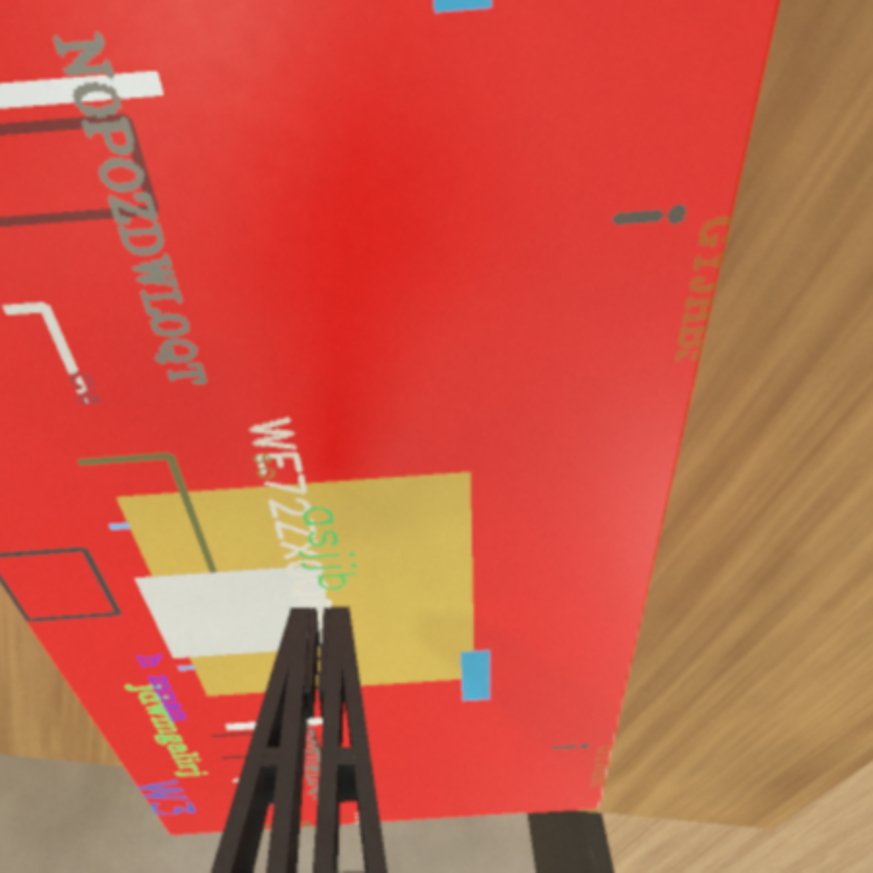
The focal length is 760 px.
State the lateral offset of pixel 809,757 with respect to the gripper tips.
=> 18.6cm right, approximately.
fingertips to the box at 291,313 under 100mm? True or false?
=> True
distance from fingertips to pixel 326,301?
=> Pixel 326,301 is 5.4cm away.
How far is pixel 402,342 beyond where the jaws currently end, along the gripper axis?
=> 1.7cm.
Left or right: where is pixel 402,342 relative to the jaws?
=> Right.
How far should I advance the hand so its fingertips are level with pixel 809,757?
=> 7.2cm.
